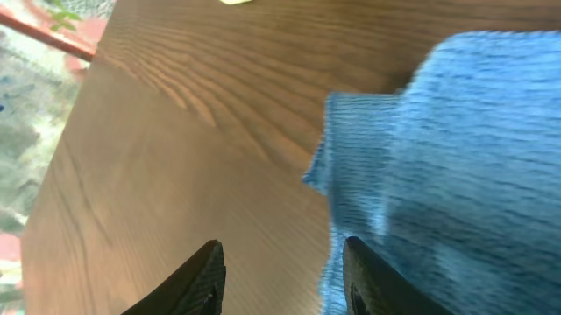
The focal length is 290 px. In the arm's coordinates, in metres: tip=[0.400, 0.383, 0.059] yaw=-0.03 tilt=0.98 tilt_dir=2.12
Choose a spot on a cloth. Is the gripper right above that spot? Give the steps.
Cloth: pixel (456, 139)
Where the gripper would land: (359, 260)
Error right in the picture: about 0.054 m
Error up in the picture: about 0.039 m
Picture right, in the arm's axes = (cos(yaw), sin(yaw)) = (cos(-0.03), sin(-0.03)) = (1.000, -0.030)
Picture up, in the arm's axes = (-sin(yaw), cos(yaw)) = (0.030, 1.000)
Move = error right * picture right + error up * picture up = 0.054 * (1.000, -0.030) + 0.039 * (0.030, 1.000) = (0.055, 0.037) m
New position = tip + move = (0.400, 0.383) + (0.055, 0.037) = (0.455, 0.420) m
Distance to move = sqrt(0.055^2 + 0.037^2) = 0.066 m
Lined up (within 0.02 m)? 0.066 >= 0.02, so no
